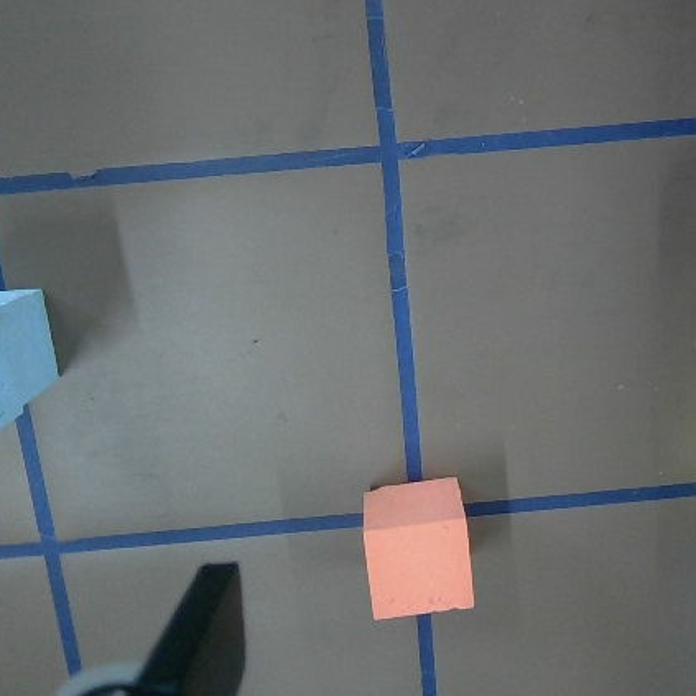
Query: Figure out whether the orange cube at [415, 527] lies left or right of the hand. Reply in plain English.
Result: The answer is left.
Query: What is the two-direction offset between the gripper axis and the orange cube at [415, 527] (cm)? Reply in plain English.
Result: Move the gripper 1.1 cm to the left and 10.5 cm down.
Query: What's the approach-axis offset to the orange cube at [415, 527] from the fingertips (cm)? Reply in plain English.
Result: Still 27.6 cm.
